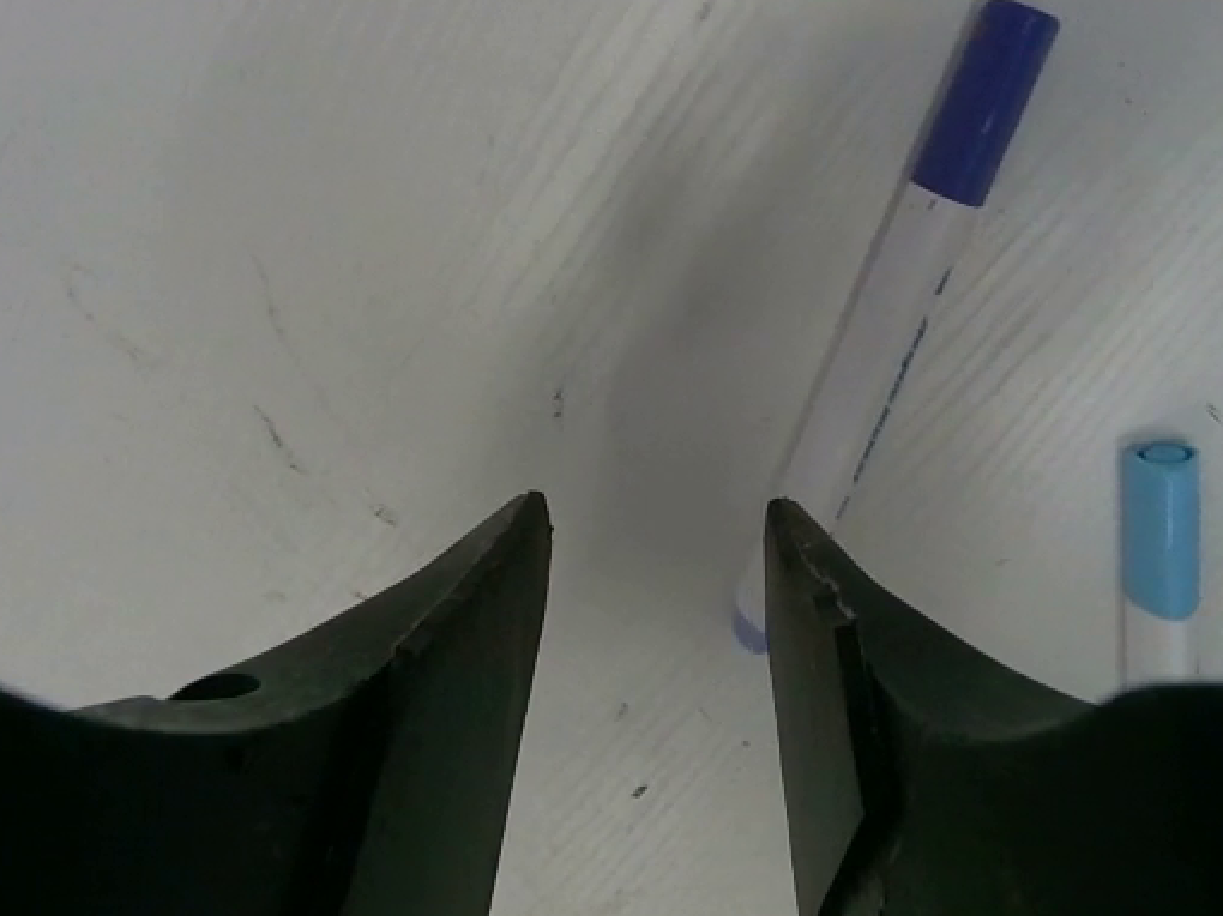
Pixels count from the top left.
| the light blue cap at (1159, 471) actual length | 0.033m |
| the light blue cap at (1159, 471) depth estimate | 0.166m |
